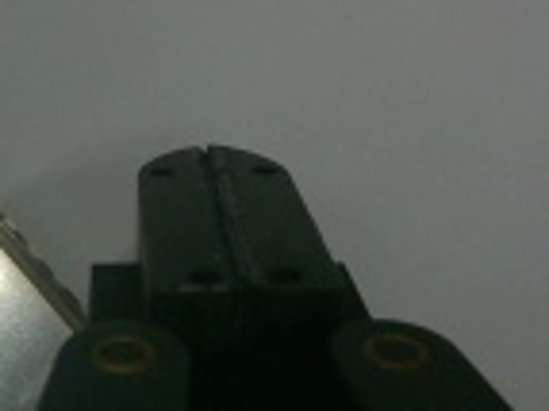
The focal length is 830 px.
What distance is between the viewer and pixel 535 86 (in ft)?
0.463

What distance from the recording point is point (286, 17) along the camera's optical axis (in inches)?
5.23

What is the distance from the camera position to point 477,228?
0.133m

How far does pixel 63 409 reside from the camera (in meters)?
0.064

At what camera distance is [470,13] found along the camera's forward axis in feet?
0.466

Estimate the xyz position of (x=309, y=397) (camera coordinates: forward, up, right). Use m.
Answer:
(0.081, -0.018, 0.003)

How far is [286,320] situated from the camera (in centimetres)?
7.9

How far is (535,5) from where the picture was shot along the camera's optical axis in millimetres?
145

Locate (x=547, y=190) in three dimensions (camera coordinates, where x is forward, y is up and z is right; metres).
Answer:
(0.137, 0.003, 0.041)

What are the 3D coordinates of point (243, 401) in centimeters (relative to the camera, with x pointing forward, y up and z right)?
(8.0, -1.8, -0.3)

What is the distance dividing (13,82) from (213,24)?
0.032 meters

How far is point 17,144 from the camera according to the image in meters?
0.117

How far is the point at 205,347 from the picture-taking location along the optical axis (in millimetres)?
78
